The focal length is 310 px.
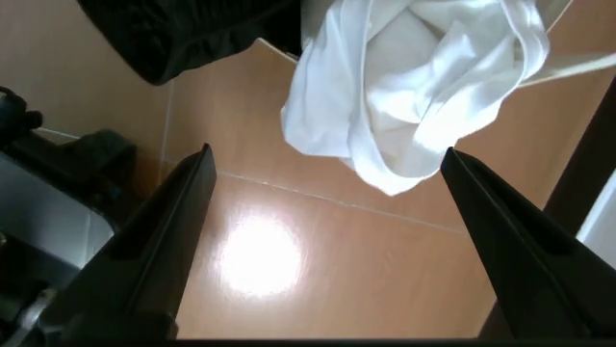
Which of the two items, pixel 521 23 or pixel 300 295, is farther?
pixel 300 295

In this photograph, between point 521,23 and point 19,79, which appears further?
point 19,79

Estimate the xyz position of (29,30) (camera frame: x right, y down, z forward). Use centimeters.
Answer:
(-53.0, -27.4, 59.2)

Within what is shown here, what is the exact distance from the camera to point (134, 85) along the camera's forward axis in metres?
0.62

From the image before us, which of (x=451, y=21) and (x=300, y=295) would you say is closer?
(x=451, y=21)

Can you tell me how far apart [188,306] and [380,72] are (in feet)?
2.27

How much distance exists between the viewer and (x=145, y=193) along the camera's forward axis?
2.172 ft

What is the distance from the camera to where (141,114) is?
2.056 ft

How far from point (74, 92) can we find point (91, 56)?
8.1cm

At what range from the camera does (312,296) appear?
723 millimetres

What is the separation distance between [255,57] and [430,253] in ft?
1.84

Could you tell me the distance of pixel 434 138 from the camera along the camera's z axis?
27.3 cm

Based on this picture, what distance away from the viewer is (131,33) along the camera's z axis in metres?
0.31

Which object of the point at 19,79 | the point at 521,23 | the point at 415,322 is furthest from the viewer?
the point at 415,322

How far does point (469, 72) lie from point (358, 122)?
0.10 meters

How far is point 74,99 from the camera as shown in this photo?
62.3cm

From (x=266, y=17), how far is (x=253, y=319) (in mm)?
681

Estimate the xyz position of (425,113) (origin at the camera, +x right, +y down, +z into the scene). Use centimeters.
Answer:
(10.0, -5.1, 26.2)

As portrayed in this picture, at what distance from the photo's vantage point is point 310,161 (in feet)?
2.11

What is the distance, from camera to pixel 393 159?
27.7 centimetres

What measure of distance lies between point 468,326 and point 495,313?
0.07 metres

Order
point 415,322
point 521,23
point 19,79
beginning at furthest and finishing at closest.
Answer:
point 415,322 → point 19,79 → point 521,23

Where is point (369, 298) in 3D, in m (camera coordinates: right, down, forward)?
(0.146, 0.289, 0.727)
